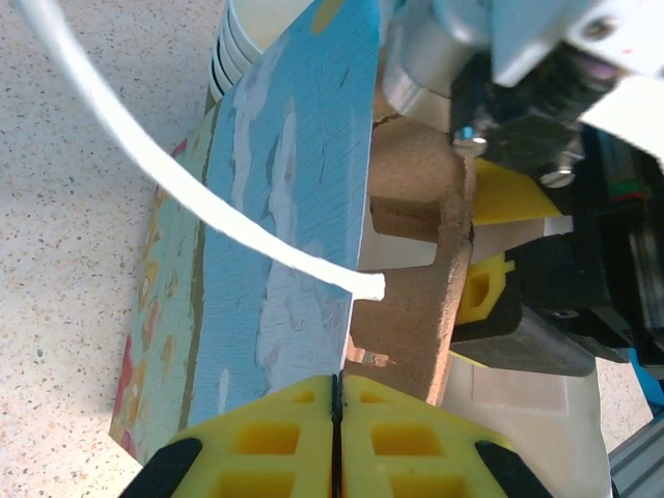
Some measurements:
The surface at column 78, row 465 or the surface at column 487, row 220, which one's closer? The surface at column 487, row 220
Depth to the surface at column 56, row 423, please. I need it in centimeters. Approximately 28.7 cm
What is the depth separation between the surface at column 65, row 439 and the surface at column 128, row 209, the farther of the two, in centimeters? Approximately 6.4 cm
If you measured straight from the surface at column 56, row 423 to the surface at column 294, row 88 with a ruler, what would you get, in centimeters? Approximately 30.2 cm
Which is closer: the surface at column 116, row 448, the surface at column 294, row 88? The surface at column 294, row 88
